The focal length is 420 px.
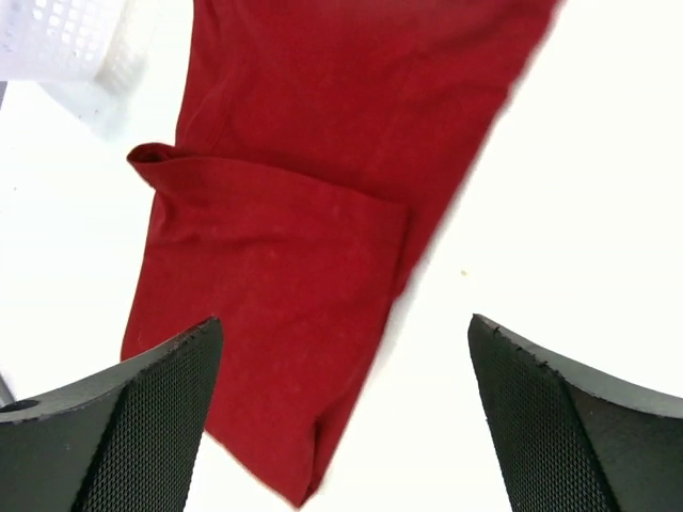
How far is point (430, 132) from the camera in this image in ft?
0.798

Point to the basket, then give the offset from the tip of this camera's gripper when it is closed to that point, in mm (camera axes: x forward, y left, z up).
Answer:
(53,32), offset (211, 255, 218)

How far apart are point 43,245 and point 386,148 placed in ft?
1.427

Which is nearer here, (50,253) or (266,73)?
(266,73)

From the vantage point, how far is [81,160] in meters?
0.428

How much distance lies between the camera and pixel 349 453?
296 mm

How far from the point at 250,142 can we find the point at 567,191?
210 mm

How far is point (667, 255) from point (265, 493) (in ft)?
1.051

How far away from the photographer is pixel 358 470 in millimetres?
294

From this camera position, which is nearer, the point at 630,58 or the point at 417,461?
the point at 630,58

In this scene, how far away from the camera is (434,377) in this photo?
0.863ft

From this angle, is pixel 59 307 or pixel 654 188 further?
pixel 59 307

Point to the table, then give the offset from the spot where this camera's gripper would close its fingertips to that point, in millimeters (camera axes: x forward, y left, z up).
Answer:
(555,160), offset (73, -111, 73)

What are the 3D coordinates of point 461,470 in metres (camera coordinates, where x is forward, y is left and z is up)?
(0.258, -0.069, -0.129)

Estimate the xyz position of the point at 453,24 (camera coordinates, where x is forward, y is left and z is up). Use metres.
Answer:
(0.235, -0.058, 0.135)

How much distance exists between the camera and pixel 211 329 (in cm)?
13.2

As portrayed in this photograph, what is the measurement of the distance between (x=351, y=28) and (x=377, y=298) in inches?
6.70

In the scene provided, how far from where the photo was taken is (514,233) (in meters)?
0.235

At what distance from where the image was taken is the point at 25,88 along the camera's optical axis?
0.470 m
